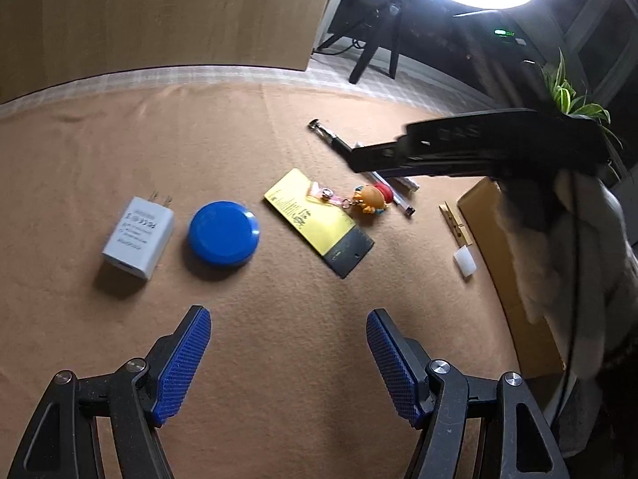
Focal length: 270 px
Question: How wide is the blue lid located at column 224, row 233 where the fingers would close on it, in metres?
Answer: around 0.049 metres

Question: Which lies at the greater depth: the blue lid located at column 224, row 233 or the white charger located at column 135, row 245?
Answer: the blue lid

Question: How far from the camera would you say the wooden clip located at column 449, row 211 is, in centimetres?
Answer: around 27.3 centimetres

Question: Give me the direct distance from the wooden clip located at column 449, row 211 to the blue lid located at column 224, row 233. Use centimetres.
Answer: around 24.5 centimetres

